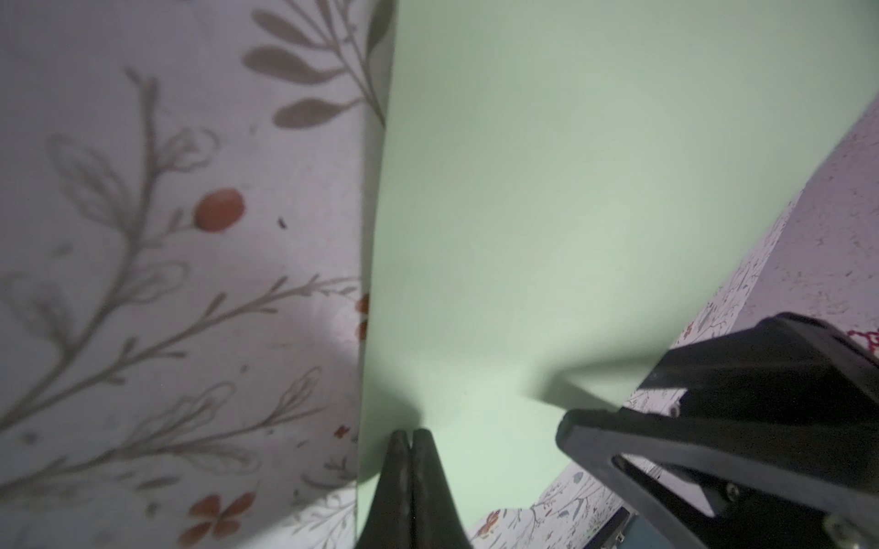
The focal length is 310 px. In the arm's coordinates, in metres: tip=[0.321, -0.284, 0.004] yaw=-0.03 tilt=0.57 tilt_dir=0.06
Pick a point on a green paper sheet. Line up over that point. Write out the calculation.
Green paper sheet: at (605, 138)
Spot straight below the gripper: (403, 438)
Offset right in the image ≈ 0.044 m
Offset up in the image ≈ 0.082 m
Image right, in the arm's axes = (cos(yaw), sin(yaw)) = (cos(-0.03), sin(-0.03)) = (1.000, -0.030)
Image up, in the arm's axes = (-sin(yaw), cos(yaw)) = (0.030, 1.000)
Move = offset right × image right + offset up × image up = 0.044 × (1.000, -0.030) + 0.082 × (0.030, 1.000) = (0.046, 0.081) m
Goal = tip + move = (0.321, -0.284) + (0.046, 0.081) = (0.367, -0.203) m
Distance to move = √(0.046² + 0.081²) = 0.093 m
Lined up to begin with (within 0.02 m)? 0.093 ≥ 0.02, so no
